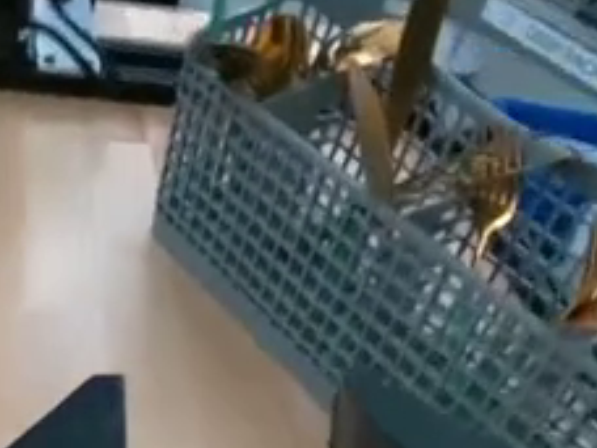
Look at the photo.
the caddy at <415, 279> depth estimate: 0.41 meters
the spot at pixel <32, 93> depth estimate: 0.66 meters
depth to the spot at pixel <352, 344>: 0.45 meters
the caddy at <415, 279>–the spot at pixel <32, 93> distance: 0.39 meters
